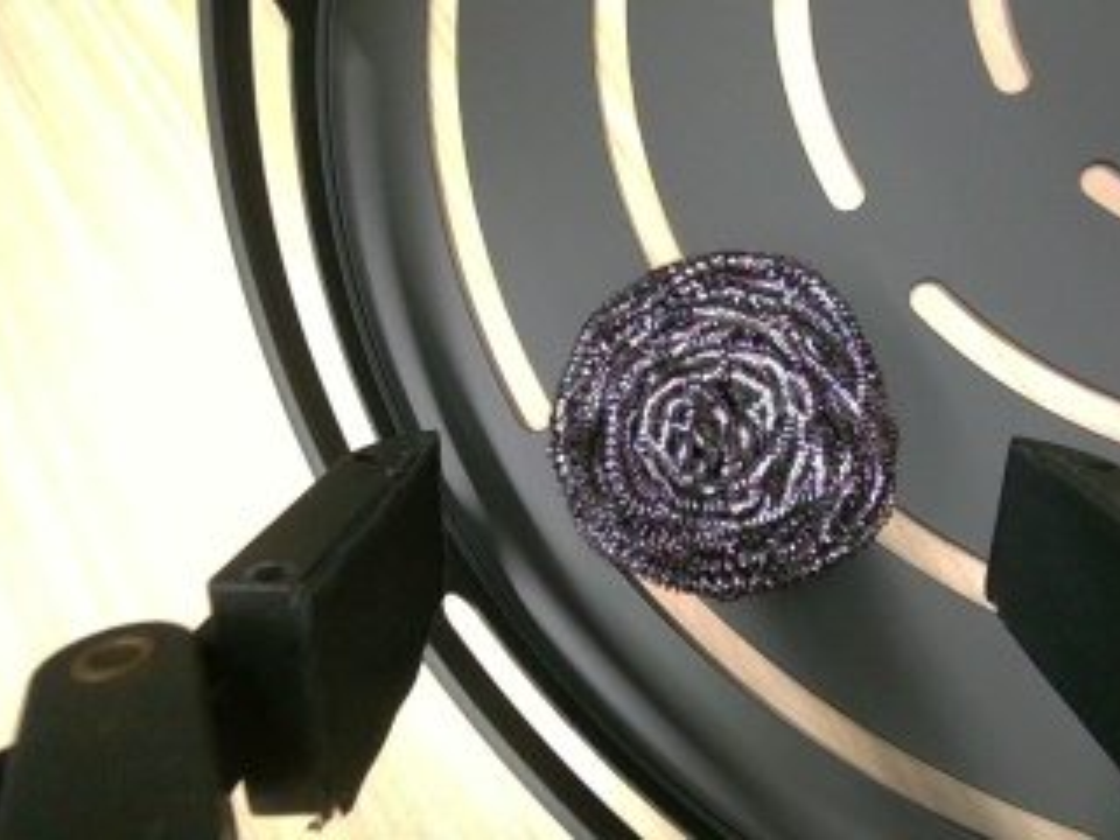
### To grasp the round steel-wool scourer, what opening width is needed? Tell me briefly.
From the image, the width of the round steel-wool scourer is estimated at 5.4 cm.

